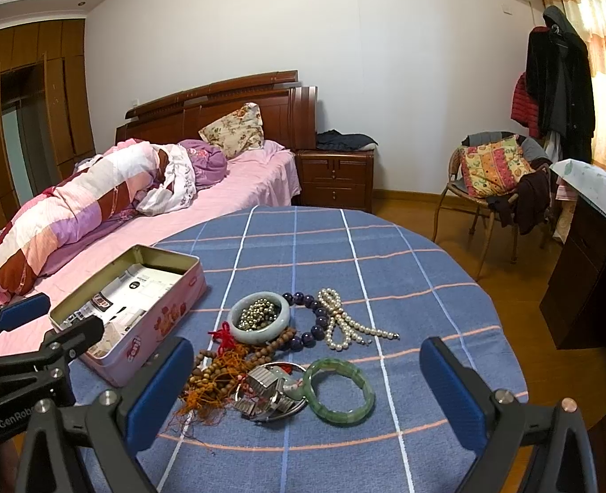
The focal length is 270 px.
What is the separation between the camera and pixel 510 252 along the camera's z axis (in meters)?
1.435

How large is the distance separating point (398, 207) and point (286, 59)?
1.480m

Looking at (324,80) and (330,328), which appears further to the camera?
(324,80)

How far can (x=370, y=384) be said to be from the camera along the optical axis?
225 mm

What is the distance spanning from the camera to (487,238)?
1106 millimetres

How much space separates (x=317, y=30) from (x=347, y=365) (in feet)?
7.349

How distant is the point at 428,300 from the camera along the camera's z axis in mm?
309

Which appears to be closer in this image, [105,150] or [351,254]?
[351,254]

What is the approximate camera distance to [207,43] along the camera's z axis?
1756 mm

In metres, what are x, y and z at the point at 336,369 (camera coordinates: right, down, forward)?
(0.032, 0.115, 0.237)

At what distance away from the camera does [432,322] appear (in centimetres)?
27.6

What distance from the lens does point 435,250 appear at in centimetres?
39.8

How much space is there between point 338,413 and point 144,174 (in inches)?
47.43

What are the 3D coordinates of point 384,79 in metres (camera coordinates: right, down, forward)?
(0.607, -1.268, 1.711)

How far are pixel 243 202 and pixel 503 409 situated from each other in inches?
45.43

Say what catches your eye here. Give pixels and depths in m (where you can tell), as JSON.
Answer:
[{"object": "round table", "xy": [423, 269], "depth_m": 0.361}, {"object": "red cord", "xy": [223, 338]}, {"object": "brown wooden bead string", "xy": [223, 369]}, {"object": "silver metal watch band", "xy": [268, 391]}, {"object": "pale jade bangle", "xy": [259, 318]}, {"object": "pearl strand", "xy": [348, 320]}]

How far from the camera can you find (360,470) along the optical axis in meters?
0.148
